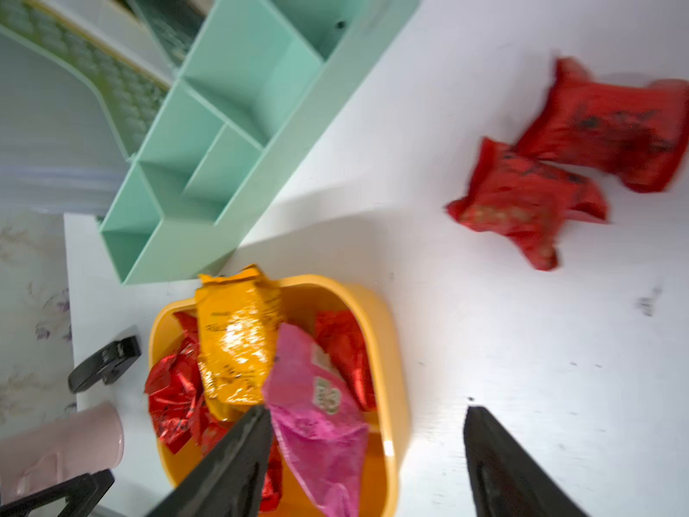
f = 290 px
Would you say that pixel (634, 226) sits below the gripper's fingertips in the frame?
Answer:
No.
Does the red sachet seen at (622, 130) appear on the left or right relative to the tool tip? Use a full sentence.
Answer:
Measured against the claw, the red sachet seen at (622, 130) lies right.
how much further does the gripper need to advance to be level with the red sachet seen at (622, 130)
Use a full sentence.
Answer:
To be level with the red sachet seen at (622, 130), the gripper must still advance 9.2 centimetres.
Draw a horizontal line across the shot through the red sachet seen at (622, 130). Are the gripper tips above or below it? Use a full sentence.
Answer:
In the shot, the gripper tips are below the red sachet seen at (622, 130).
